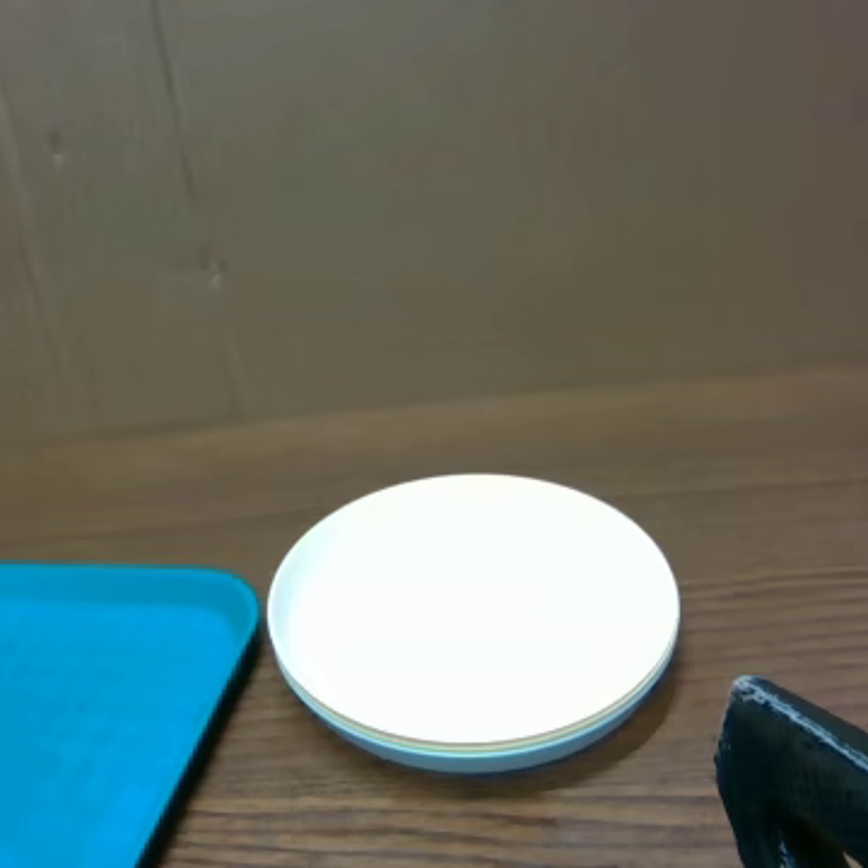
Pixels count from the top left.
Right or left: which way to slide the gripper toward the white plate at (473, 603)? Right, as far as I can tell.
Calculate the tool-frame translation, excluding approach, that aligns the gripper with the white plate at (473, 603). Move 2.5 inches right and 6.4 inches down.
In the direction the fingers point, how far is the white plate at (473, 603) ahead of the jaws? 9.5 inches forward.
